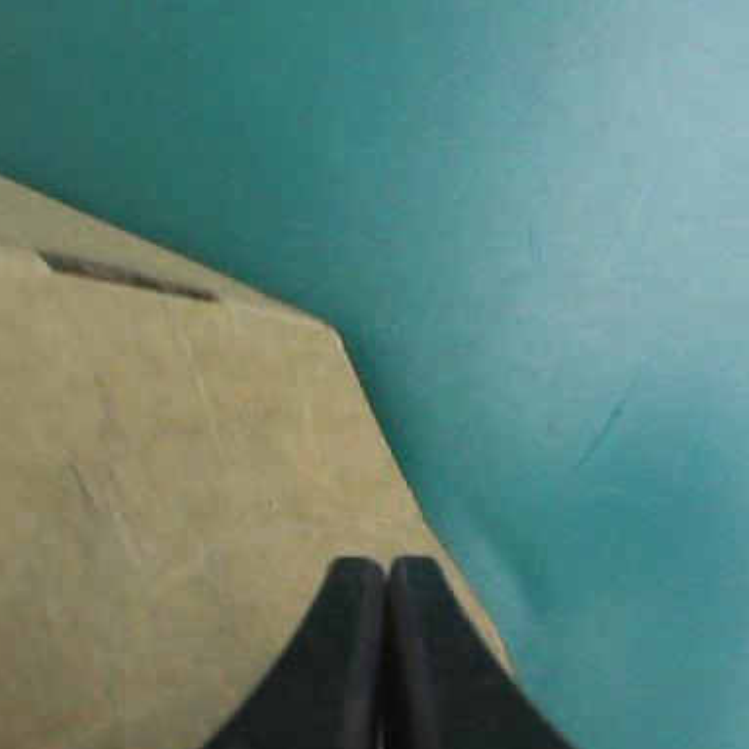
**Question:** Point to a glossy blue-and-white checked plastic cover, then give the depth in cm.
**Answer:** I can't spot any glossy blue-and-white checked plastic cover.

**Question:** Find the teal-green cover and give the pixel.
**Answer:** column 691, row 243

